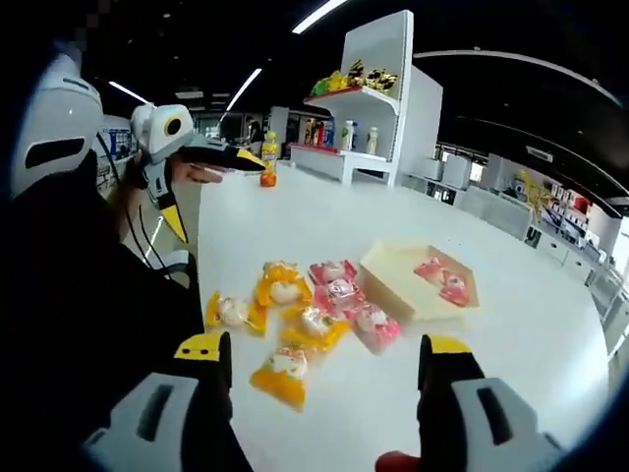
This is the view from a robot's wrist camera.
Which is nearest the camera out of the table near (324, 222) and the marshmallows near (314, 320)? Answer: the marshmallows
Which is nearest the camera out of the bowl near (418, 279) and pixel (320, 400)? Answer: pixel (320, 400)
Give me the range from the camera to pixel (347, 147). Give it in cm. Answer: 105.3 cm
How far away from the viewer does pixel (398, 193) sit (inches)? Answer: 40.0 in
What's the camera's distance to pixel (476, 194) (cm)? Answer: 91.9 cm
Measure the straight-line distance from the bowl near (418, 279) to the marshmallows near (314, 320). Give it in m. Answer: 0.202 m
